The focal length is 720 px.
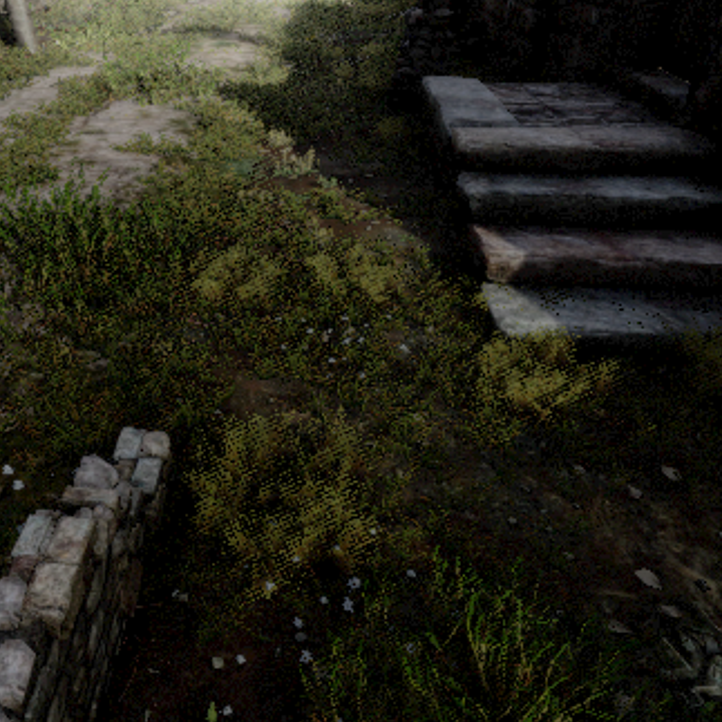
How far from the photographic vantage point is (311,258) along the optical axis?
239 inches

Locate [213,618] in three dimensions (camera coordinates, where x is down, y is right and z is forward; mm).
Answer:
(1235, -714, 3319)

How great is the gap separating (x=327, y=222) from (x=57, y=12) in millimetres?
14510

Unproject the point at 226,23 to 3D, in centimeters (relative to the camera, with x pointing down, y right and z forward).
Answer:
(-745, -304, 1588)

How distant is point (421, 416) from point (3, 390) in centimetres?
270

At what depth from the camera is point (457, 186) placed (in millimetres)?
6999

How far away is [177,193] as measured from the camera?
706 cm

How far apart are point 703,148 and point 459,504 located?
15.8ft

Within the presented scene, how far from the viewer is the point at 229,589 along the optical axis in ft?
11.2

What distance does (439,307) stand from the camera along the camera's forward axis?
5827 millimetres

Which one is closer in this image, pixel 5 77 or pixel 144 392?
pixel 144 392

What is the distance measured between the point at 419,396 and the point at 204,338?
1650mm

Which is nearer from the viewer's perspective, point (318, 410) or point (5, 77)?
point (318, 410)

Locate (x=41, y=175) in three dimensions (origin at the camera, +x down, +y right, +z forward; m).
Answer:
(-1.88, -3.25, 6.94)

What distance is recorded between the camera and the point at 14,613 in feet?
7.09

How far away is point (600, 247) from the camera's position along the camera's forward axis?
20.2ft

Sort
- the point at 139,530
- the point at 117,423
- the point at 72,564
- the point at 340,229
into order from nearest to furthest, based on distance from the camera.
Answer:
1. the point at 72,564
2. the point at 139,530
3. the point at 117,423
4. the point at 340,229

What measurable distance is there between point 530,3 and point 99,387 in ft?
33.0

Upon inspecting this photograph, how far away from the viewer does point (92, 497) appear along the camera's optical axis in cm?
290

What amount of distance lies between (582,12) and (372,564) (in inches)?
368

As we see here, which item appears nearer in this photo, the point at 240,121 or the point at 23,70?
the point at 240,121

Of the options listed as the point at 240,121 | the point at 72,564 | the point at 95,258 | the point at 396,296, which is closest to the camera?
the point at 72,564

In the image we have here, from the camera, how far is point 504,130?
24.0 feet
